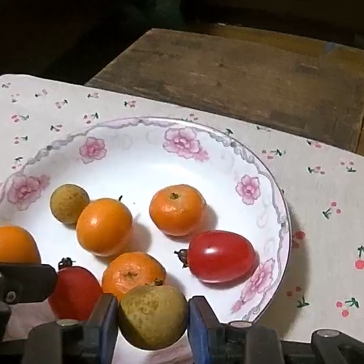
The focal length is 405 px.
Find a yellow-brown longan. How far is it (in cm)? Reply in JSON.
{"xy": [153, 317], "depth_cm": 13.6}
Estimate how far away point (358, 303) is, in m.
0.209
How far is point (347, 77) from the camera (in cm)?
37.0
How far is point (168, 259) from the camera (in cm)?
24.2
